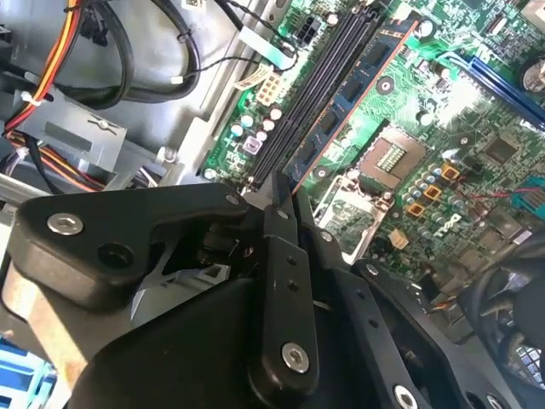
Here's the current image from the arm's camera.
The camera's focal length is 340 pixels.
**Question:** Farther one, the spot at (458, 212) or the spot at (266, 350)?
**Answer:** the spot at (458, 212)

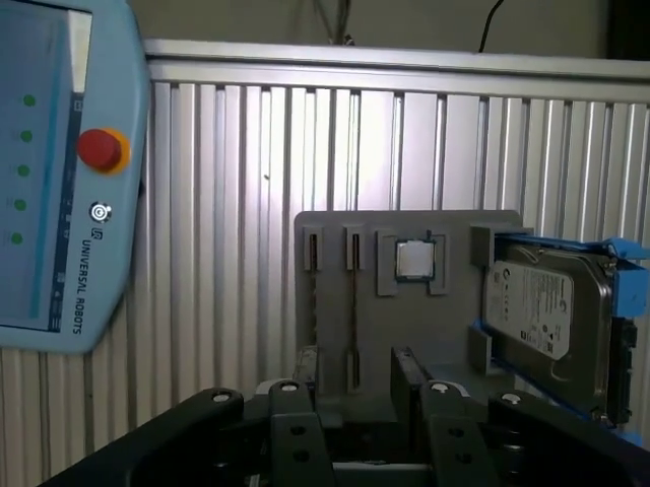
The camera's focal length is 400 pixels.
**Question:** Farther one, the spot at (181, 317) or the silver hard drive at (533, 305)?
**Answer:** the spot at (181, 317)

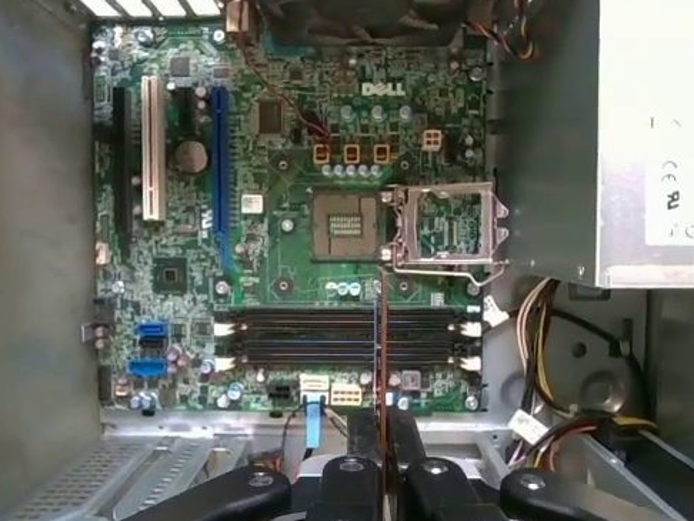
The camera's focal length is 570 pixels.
**Question:** Farther one, the spot at (591, 474) or the spot at (116, 163)?
**Answer:** the spot at (116, 163)

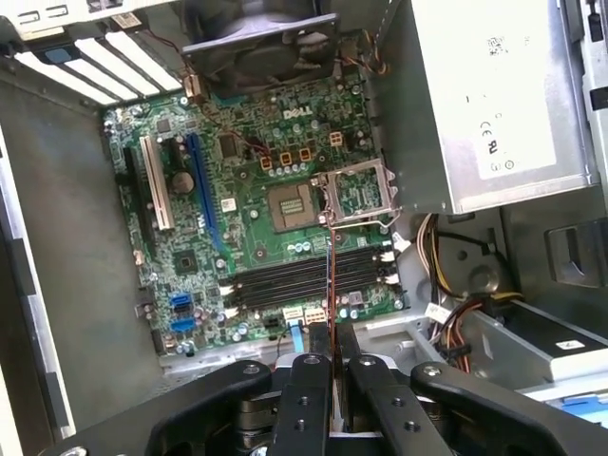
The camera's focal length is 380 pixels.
**Question:** Farther one, the spot at (58, 196) or the spot at (446, 269)?
**Answer:** the spot at (446, 269)

